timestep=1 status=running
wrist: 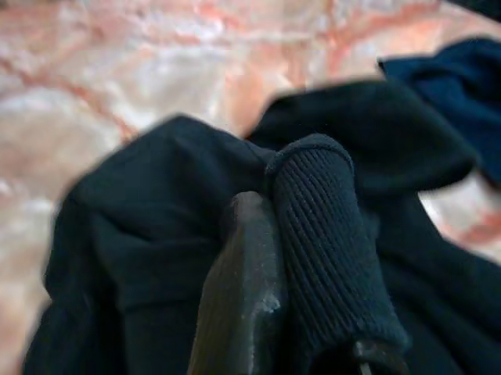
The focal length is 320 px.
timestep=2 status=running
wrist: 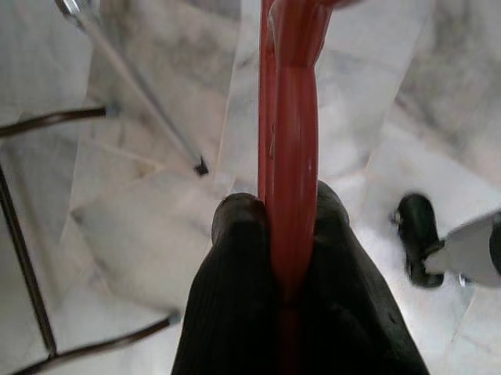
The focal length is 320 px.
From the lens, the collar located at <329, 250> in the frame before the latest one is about 6.1cm away.
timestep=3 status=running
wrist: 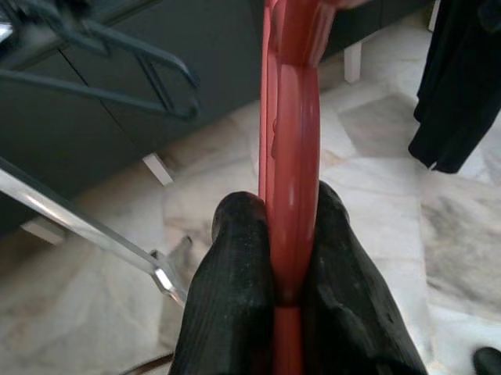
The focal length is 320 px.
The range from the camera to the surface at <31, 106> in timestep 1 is 35.4cm.
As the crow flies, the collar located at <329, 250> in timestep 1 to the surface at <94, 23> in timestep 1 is 57.0cm.
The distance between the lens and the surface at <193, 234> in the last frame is 94.5cm.
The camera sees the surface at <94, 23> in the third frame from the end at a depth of 49.5cm.
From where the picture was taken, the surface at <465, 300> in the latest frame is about 69.7cm away.
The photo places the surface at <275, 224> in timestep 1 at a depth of 7.1cm.
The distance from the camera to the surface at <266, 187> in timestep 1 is 8.2cm.
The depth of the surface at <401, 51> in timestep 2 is 65.9cm.
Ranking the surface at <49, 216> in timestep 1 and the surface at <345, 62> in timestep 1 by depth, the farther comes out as the surface at <345, 62> in timestep 1.
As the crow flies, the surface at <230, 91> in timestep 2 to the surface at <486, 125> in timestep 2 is 53.0cm.
